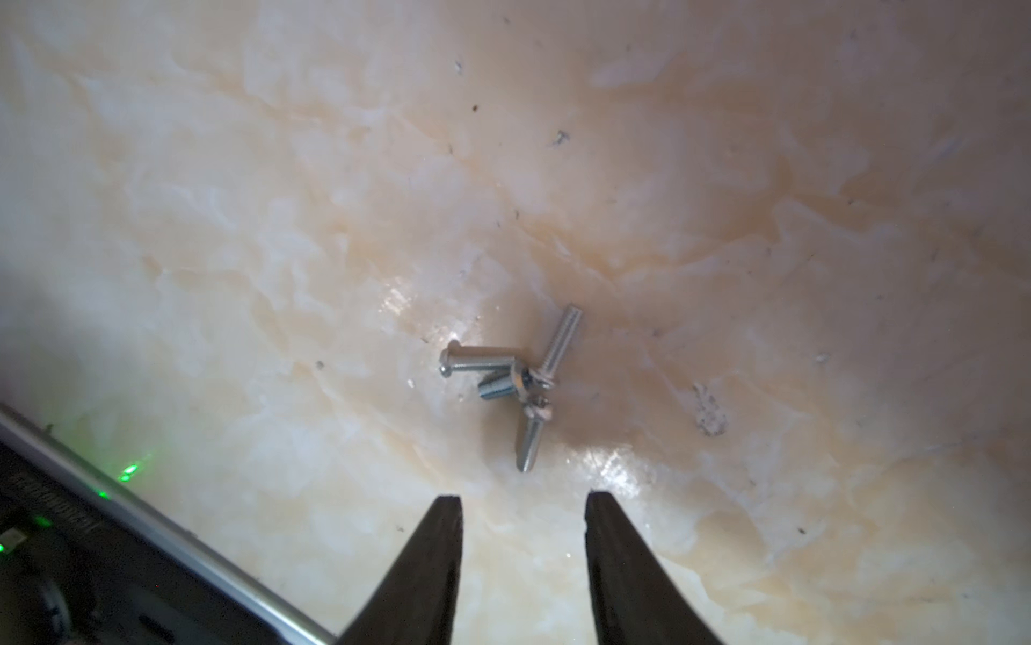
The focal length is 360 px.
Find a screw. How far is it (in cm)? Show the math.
Location: (538, 406)
Edges: (529, 470), (539, 395)
Size in pixels = √((539 - 529)² + (470 - 395)²) = 76 px
Physical size ≈ 2.5 cm
Depth = focal length × physical size / size in pixels = 360 × 2.5 / 76 = 11.8 cm
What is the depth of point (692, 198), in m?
0.095
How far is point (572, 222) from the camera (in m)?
0.099
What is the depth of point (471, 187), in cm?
10.0
